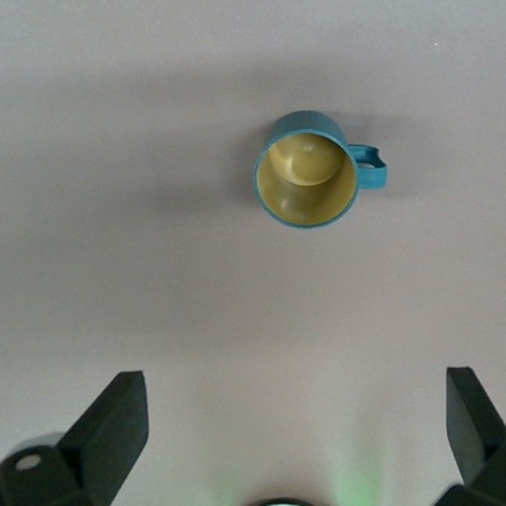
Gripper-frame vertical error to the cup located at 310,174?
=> 0.039 m up
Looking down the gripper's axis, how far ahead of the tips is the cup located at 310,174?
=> 0.331 m
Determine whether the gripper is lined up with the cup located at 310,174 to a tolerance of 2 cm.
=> nope
